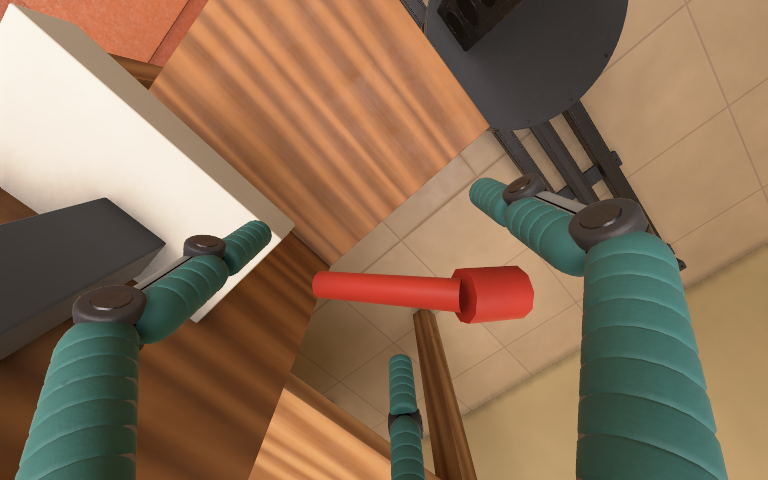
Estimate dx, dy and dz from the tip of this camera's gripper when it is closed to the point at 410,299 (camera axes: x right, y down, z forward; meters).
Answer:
(0.015, 0.011, -0.032)

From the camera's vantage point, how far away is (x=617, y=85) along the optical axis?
2.886 feet

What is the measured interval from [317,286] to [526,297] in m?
0.10

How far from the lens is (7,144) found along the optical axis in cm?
22.7

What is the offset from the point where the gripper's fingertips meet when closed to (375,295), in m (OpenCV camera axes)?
(-0.002, 0.010, -0.024)

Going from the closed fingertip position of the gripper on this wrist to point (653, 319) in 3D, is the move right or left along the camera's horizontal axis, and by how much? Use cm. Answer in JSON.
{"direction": "right", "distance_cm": 4.7}

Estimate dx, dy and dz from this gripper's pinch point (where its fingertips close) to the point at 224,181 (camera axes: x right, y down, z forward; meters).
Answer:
(-0.139, -0.070, 0.082)

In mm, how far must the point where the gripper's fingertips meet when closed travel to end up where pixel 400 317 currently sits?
1109

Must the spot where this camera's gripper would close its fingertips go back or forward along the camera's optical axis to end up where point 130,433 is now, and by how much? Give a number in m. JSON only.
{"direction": "back", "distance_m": 0.109}

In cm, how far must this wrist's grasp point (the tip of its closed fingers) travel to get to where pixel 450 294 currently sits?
5.2

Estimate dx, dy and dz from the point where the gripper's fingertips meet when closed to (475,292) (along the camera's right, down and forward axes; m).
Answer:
(0.041, 0.004, -0.047)

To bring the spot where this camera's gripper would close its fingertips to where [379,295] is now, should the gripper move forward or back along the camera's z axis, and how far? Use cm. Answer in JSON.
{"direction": "back", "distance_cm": 2.5}

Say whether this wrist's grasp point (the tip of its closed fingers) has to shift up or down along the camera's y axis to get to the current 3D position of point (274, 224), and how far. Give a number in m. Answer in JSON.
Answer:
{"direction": "up", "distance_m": 0.033}

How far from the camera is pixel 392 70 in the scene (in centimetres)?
46.1

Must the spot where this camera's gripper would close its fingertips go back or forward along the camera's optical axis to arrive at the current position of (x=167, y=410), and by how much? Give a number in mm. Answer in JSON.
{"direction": "forward", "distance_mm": 63}

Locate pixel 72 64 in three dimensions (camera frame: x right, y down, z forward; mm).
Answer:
(-228, -128, 205)

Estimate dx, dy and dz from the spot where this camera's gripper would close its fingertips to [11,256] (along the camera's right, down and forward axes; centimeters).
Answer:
(-22.4, -0.8, 0.4)

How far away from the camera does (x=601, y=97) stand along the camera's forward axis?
0.89 m
